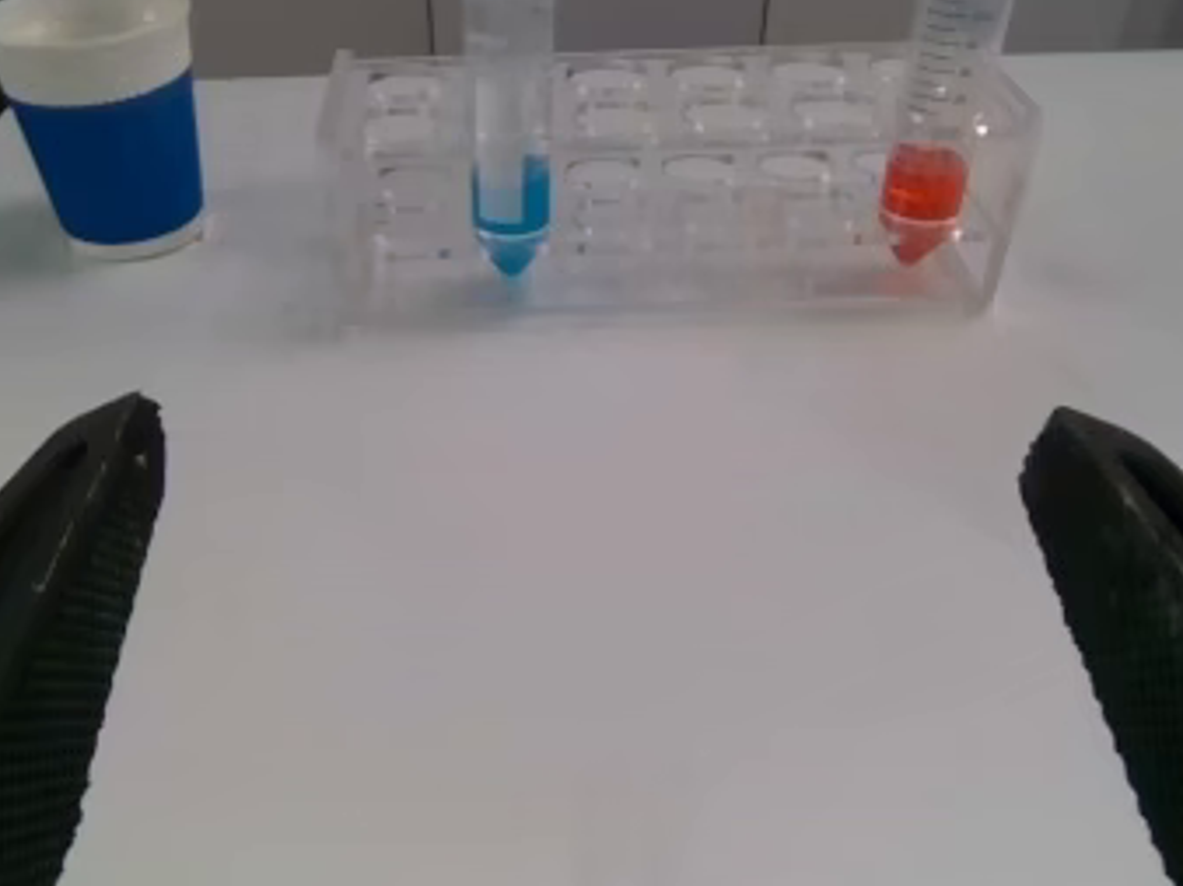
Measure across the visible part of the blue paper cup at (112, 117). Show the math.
Actual size ≈ 6.2 cm
Edges: (22, 124), (193, 111)
Size in pixels = √((193 - 22)² + (124 - 111)²) = 171 px
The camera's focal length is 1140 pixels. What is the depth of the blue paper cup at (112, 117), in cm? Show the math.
Distance = focal length · actual size / size in pixels = 1140 · 6.2 / 171 = 41.3 cm
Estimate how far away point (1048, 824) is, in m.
0.25
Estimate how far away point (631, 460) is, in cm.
35.5
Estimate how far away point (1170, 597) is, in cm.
9.2
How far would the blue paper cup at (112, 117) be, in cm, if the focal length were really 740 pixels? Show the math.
Distance = focal length · actual size / size in pixels = 740 · 6.2 / 171 = 26.8 cm
